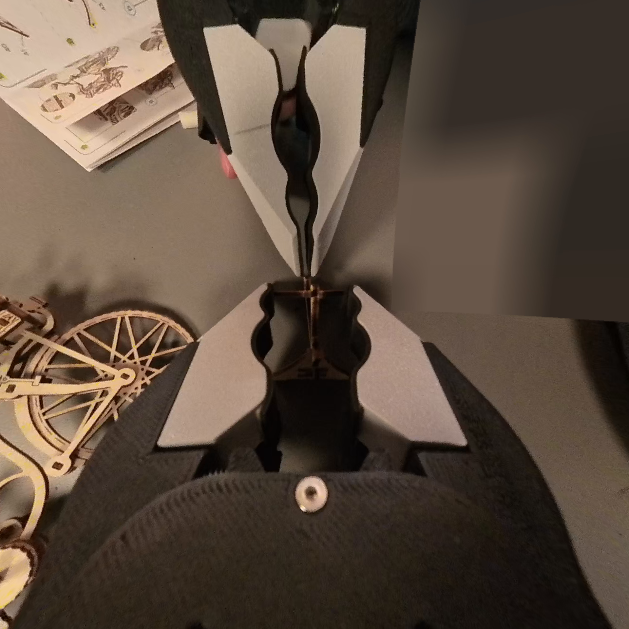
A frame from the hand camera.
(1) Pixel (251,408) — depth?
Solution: 70 mm.
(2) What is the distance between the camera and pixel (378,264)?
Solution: 166 mm.
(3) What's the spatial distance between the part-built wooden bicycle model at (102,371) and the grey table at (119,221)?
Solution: 92 mm.
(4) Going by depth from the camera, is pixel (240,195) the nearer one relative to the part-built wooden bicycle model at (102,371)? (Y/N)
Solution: N.
